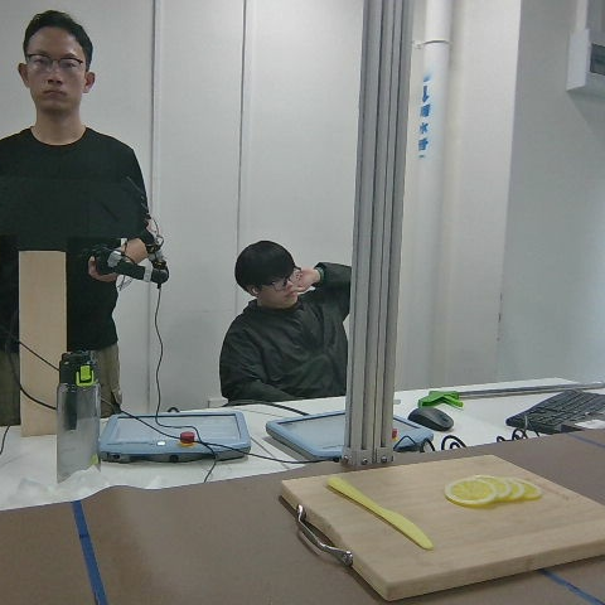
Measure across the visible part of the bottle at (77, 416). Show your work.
True span ≈ 6.5 cm
Edges: (57, 416), (98, 416)
Span in the image = 98 − 57 = 41 px
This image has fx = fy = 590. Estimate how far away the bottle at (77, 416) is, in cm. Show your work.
Depth = focal length × true span ÷ span in the image = 590 × 6.5 ÷ 41 = 93.5 cm
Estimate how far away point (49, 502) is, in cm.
81.0
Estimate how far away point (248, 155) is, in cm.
277.4
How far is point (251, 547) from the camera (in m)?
0.59
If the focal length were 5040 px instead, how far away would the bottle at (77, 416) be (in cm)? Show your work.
Depth = focal length × true span ÷ span in the image = 5040 × 6.5 ÷ 41 = 799.0 cm
